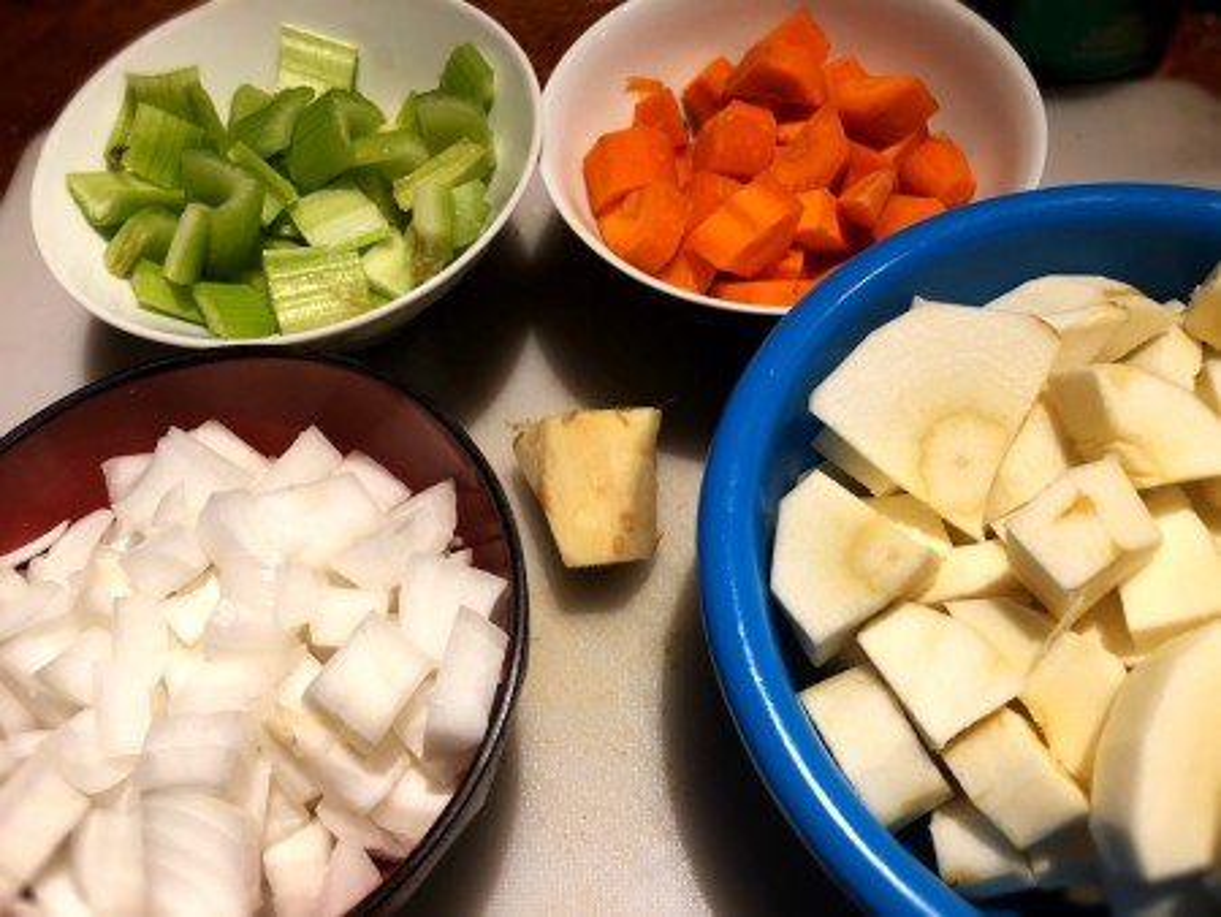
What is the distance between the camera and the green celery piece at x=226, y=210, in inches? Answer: It's roughly 18.8 inches from the lens.
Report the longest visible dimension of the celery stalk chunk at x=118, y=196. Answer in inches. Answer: Best guess, 1.2 inches.
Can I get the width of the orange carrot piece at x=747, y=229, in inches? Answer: The orange carrot piece at x=747, y=229: about 0.7 inches.
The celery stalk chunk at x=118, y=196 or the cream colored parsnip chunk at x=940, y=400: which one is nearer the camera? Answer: The cream colored parsnip chunk, by the look of it.
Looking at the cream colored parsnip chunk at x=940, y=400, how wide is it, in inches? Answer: It measures about 1.8 inches.
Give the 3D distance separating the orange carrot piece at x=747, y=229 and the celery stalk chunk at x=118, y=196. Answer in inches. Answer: The distance is about 6.4 inches.
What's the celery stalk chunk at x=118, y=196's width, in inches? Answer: Around 0.6 inches across.
